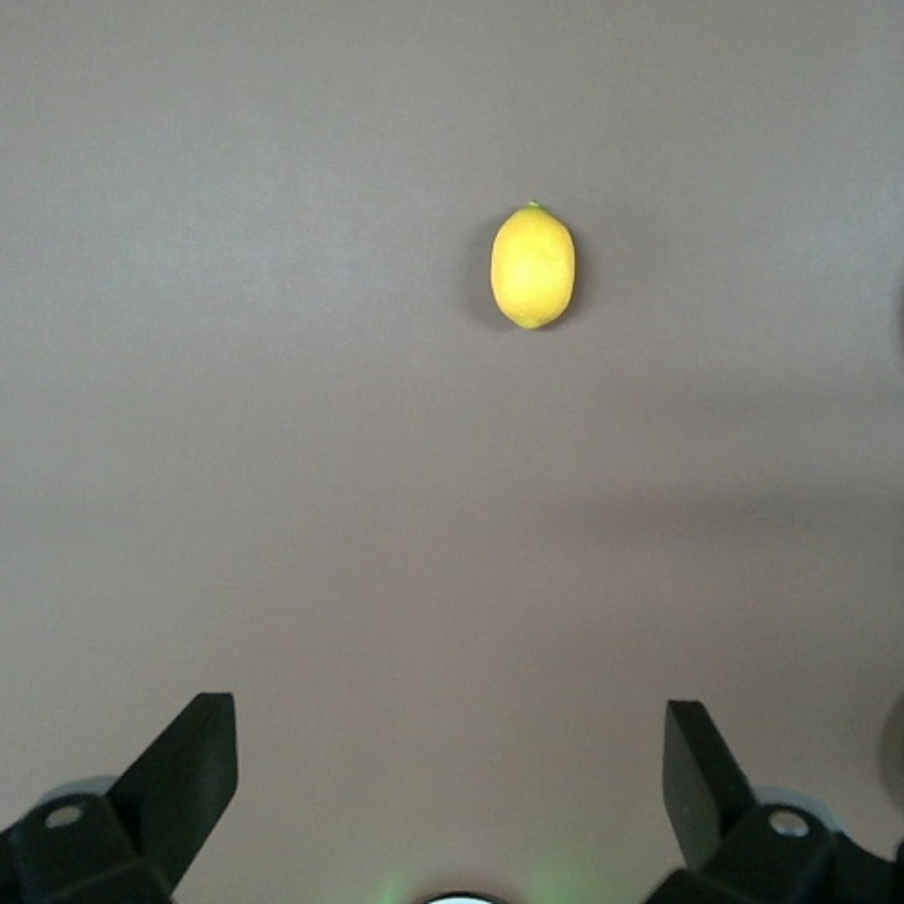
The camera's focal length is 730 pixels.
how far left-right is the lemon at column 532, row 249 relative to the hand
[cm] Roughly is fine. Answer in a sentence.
Taken left-right from the claw, the lemon at column 532, row 249 is located 3 centimetres to the right.
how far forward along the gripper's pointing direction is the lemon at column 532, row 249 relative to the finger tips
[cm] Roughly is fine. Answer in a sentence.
Looking down the gripper's axis, the fingertips are behind the lemon at column 532, row 249 by 38 centimetres.
